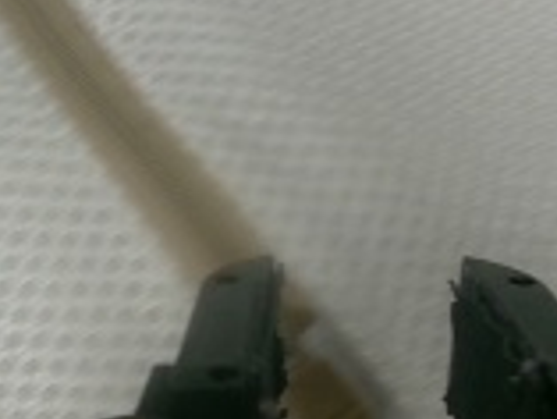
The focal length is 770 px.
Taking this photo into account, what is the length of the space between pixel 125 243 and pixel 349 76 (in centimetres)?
5.5

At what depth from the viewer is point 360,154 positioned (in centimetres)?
14.9

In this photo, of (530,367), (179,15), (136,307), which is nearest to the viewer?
(530,367)

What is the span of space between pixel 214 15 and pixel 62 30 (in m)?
0.030

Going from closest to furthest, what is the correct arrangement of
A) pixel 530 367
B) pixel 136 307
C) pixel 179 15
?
1. pixel 530 367
2. pixel 136 307
3. pixel 179 15

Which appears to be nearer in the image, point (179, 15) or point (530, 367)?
point (530, 367)

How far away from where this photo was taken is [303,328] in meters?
0.135

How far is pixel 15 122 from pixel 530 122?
99mm

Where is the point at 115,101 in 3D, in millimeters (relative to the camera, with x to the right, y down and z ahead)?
(-31, -20, 151)

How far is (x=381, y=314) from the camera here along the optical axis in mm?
132

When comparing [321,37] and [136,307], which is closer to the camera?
[136,307]

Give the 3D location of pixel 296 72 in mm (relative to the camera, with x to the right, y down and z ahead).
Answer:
(4, -26, 155)

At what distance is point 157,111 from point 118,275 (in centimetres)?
3.4

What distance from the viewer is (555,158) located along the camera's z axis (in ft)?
0.495

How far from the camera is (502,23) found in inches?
6.41

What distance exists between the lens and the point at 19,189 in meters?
0.142

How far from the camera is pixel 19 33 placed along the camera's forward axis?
0.157 m

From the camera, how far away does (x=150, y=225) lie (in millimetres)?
140

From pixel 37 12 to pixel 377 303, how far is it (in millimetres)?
89

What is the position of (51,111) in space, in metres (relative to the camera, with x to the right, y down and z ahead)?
(-0.043, -0.018, 0.149)

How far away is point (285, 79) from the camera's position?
15.4cm

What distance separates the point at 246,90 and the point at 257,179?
19 mm
